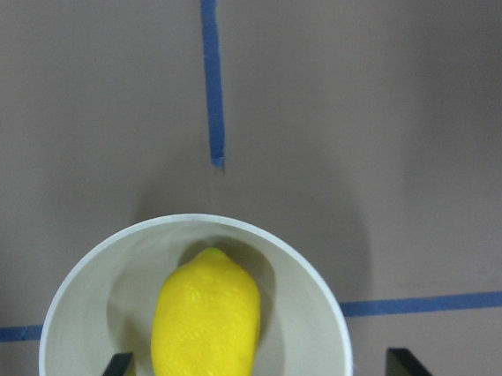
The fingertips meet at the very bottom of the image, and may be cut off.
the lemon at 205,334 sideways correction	0.9 in left
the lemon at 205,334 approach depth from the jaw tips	1.7 in
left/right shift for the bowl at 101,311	3.3 in left
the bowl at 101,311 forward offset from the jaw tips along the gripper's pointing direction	3.0 in
